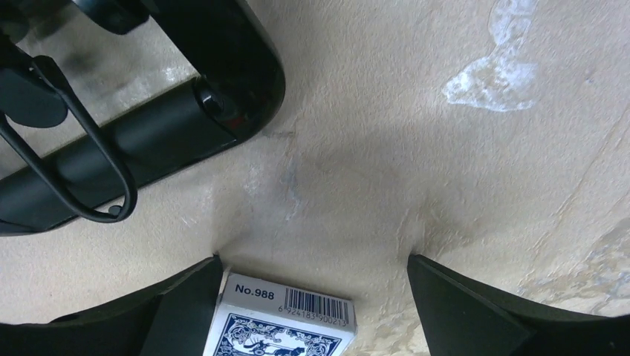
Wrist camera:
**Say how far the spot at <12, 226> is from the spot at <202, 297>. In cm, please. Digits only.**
7.2

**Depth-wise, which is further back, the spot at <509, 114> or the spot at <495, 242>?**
spot at <495, 242>

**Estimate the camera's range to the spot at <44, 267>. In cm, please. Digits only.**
15.3

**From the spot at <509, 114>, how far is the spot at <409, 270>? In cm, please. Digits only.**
7.6

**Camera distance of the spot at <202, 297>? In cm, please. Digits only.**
12.0

